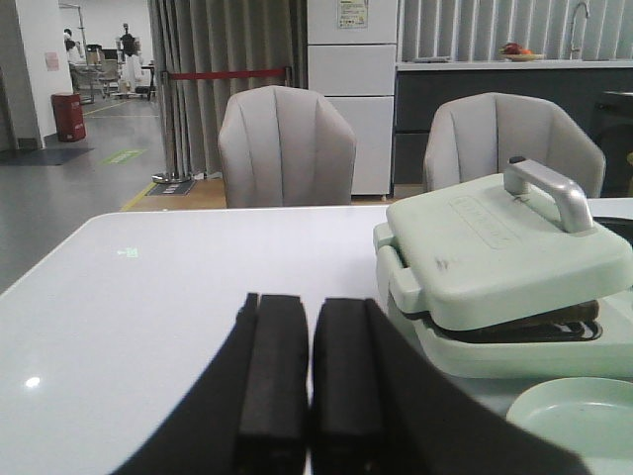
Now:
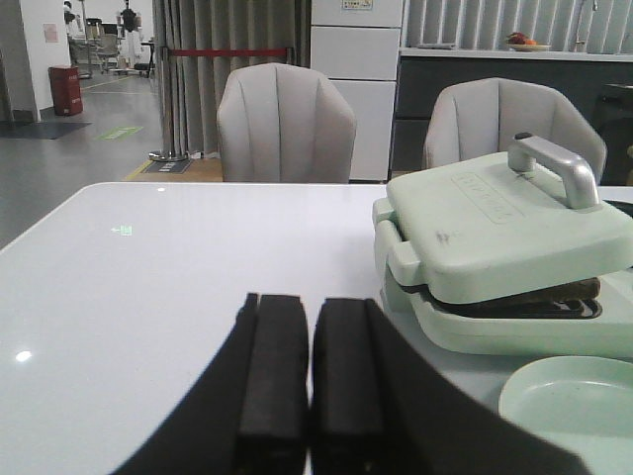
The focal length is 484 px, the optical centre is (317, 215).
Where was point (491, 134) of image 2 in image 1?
[489, 148]
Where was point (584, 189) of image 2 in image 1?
[577, 213]
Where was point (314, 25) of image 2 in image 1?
[310, 44]
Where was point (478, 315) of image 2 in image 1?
[479, 340]
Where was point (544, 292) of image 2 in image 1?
[544, 316]
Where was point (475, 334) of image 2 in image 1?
[478, 360]
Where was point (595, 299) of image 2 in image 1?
[596, 320]
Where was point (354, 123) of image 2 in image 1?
[354, 141]
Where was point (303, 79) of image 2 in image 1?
[301, 101]
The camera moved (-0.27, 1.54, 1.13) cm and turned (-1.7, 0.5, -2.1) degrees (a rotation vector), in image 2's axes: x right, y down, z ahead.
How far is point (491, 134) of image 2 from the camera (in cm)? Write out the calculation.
In image 1: (489, 148)
Lens distortion: small
Corrected for the turn = (489, 148) rotated by (1.7, -0.5, 2.1) degrees = (488, 140)
Shift in y = 140 - 134 = 6 px, too small to triangulate
Estimated depth ≈ 139.7 cm
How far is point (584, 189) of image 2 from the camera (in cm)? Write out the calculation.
In image 1: (577, 213)
Lens distortion: small
Corrected for the turn = (577, 213) rotated by (1.7, -0.5, 2.1) degrees = (572, 208)
Shift in y = 208 - 189 = 19 px
Pixels from centre = 208 - 215 = -7 px
Depth = (focal length · move down - pixels from centre · move ahead) / shift = (484 · 1.54 - (-7) · 1.13) / 19 = (745.36 - (-7.91)) / 19 = 753.27 / 19 = 39.6 cm
